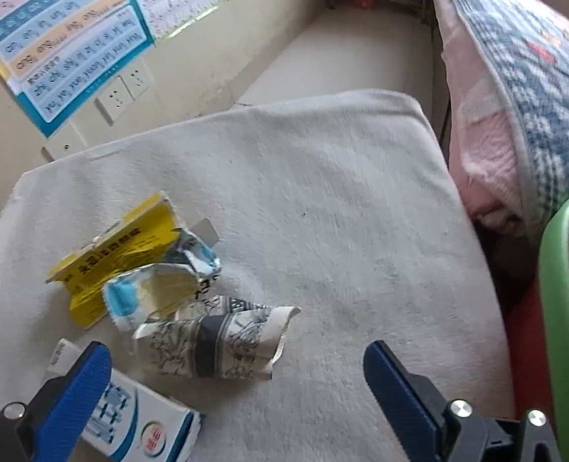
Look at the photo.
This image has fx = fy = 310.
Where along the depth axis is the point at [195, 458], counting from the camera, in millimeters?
I'd say 154 mm.

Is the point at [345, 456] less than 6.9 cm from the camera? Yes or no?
no

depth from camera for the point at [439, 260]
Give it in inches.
It's 8.5 in away.

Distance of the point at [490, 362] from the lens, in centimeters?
Around 17.0 cm.

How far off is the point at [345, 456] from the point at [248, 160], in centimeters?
The distance is about 25.3 cm.

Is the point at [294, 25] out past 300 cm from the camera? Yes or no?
no

